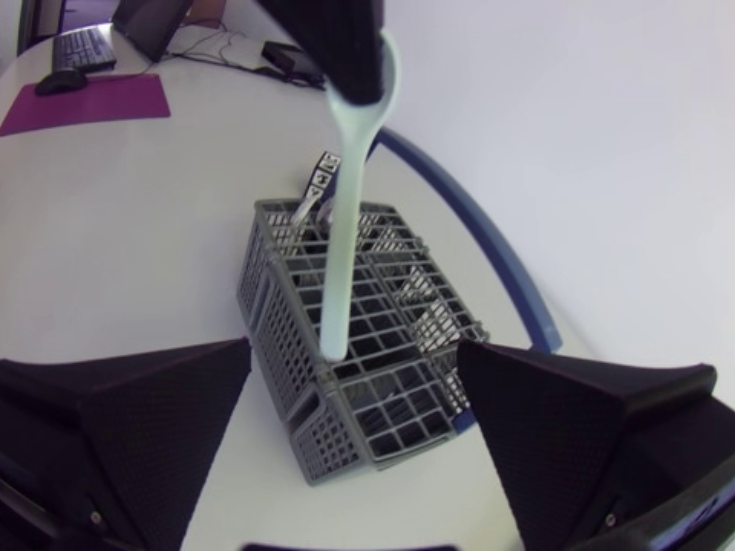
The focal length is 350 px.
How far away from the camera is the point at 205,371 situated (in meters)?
0.082

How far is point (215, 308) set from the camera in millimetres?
320

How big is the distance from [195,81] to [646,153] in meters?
0.951

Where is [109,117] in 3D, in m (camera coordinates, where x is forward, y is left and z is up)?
(0.436, 0.449, 0.270)

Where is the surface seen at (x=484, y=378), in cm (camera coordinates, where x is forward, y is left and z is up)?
(9.2, -3.3, -3.0)

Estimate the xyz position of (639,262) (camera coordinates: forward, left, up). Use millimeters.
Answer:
(495, -498, 16)

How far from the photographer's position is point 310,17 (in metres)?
0.119

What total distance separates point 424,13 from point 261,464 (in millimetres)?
959

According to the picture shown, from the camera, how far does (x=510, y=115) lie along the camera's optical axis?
2.043 ft

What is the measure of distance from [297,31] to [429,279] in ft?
0.712

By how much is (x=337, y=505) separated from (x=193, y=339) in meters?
0.194

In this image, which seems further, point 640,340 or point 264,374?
point 640,340

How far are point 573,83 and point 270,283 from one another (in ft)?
2.128

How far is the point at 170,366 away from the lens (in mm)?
65

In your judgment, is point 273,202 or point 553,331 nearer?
point 553,331

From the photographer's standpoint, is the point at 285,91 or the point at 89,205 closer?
the point at 89,205

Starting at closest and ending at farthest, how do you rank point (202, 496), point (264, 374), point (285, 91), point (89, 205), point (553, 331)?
point (553, 331) → point (202, 496) → point (264, 374) → point (89, 205) → point (285, 91)

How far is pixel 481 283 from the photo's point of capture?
0.553 meters

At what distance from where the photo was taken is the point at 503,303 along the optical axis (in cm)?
54.2

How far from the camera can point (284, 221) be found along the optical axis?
0.271 meters

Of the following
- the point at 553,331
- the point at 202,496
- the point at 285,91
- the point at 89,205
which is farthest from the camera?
the point at 285,91

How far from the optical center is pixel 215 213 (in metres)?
0.407

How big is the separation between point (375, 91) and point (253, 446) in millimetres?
266
